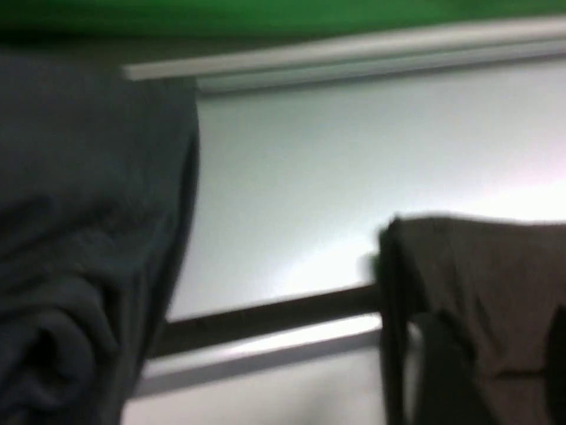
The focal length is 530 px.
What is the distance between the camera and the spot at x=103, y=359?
14.4cm or so.
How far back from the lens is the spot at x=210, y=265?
Its depth is about 17.5cm.
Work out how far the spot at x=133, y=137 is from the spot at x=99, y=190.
roughly 2.3cm
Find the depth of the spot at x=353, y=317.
The spot at x=353, y=317 sits about 17.0cm away.
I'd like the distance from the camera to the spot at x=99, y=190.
I'd say 14.5cm.
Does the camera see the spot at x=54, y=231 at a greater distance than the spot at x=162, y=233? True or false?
False.
